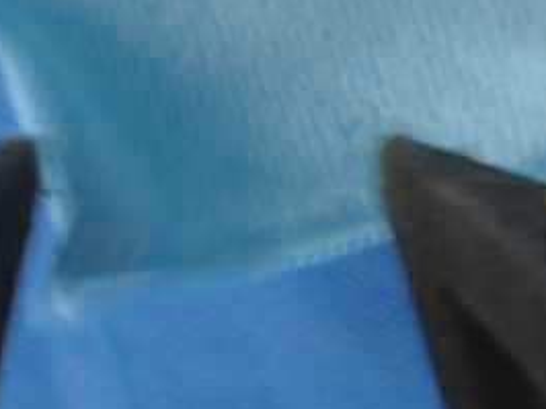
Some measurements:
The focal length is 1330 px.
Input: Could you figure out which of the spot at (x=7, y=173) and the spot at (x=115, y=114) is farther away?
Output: The spot at (x=115, y=114)
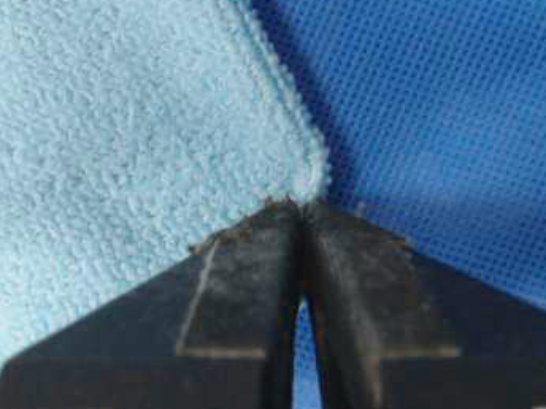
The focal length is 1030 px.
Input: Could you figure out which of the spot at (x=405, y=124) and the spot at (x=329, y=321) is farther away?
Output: The spot at (x=405, y=124)
